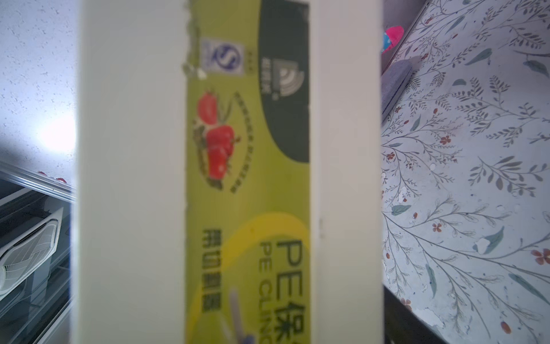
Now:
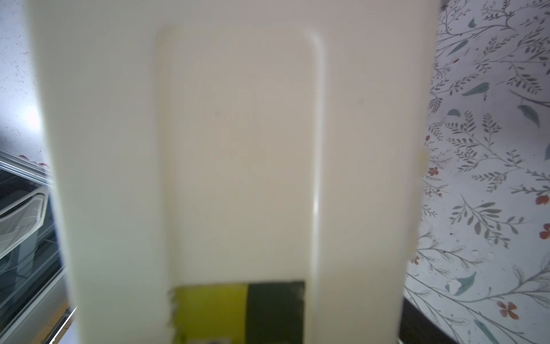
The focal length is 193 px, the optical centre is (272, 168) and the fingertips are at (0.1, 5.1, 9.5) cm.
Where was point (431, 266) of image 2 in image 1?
[455, 230]
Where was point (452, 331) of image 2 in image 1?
[487, 290]
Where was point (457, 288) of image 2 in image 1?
[486, 246]
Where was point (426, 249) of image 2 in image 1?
[447, 215]
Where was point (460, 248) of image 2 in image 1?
[483, 207]
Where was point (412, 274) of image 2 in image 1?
[436, 242]
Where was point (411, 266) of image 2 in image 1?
[434, 234]
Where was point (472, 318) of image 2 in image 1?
[507, 273]
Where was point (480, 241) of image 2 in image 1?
[504, 196]
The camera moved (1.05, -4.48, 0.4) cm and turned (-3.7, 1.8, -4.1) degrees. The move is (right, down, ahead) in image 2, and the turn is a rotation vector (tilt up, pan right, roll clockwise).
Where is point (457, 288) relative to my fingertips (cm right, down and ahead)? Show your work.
Same point in image 1: (486, 246)
Lens distortion: small, but non-square pixels can throw off triangulation
Depth ≈ 21.7 cm
Right of the camera ≈ 20.9 cm
Down from the camera ≈ 12.6 cm
From the fingertips = (right, down, depth) - fingertips = (20.9, 12.6, 21.7) - (0.1, 5.1, 9.5) = (20.8, 7.5, 12.2) cm
Between the fingers? no
